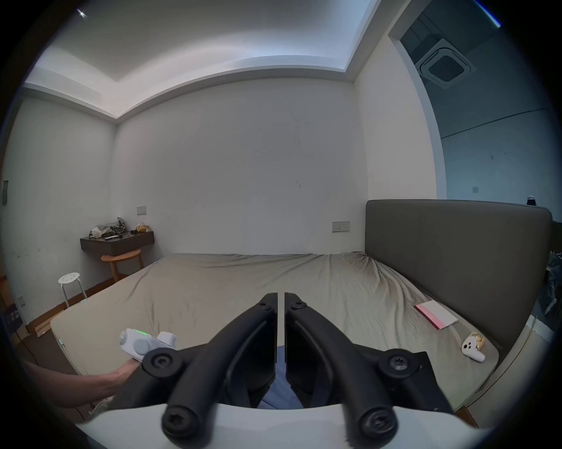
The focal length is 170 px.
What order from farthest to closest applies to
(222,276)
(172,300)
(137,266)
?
(137,266), (222,276), (172,300)

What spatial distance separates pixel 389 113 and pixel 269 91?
45.41 inches

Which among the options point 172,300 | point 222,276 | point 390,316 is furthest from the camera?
point 222,276

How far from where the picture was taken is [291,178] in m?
1.45

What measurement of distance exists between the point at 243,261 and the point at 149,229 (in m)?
1.22

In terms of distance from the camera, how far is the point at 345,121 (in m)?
1.36

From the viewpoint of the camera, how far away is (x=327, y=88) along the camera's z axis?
1.31 metres

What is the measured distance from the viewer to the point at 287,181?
1.45 meters

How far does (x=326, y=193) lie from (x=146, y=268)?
68.01 inches

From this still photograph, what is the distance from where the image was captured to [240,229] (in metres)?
1.51

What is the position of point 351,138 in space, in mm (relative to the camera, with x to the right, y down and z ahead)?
(683, -833, 1382)

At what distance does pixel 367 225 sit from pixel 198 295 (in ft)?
4.75

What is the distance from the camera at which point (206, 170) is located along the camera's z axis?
4.762 feet

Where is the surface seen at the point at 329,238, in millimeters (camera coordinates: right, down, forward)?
(449, 131, 1501)

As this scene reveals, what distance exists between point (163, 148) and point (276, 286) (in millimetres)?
1843

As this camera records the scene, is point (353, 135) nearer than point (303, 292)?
No

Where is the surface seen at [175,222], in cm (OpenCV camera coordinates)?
(-110.6, -2.7, 152.0)

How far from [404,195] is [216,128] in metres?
1.74

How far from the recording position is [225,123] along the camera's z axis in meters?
1.39

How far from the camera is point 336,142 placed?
139.2 centimetres

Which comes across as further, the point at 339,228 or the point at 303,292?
the point at 339,228

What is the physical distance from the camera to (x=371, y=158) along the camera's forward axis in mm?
1317

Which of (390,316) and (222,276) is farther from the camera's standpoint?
(222,276)
